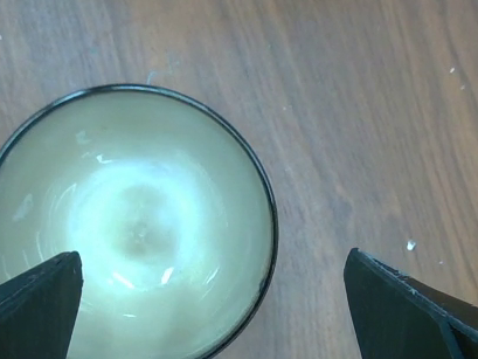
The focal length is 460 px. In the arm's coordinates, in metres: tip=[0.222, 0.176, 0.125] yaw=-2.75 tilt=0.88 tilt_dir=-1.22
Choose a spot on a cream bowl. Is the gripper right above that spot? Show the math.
Cream bowl: pixel (132, 178)
Going straight down, the gripper lands at: (205, 240)
Gap right in the image ≈ -0.039 m
Gap up in the image ≈ 0.033 m
Image right, in the arm's axes = (cos(yaw), sin(yaw)) = (cos(-2.75), sin(-2.75)) = (-0.924, -0.382)
Image up, in the arm's axes = (-sin(yaw), cos(yaw)) = (0.382, -0.924)
Move = gap right × image right + gap up × image up = -0.039 × (-0.924, -0.382) + 0.033 × (0.382, -0.924) = (0.049, -0.016) m
Target = tip + move = (0.222, 0.176) + (0.049, -0.016) = (0.271, 0.160) m
Length of the move = √(0.049² + (-0.016)²) = 0.052 m
Lined up (within 0.02 m)? 0.052 ≥ 0.02, so no
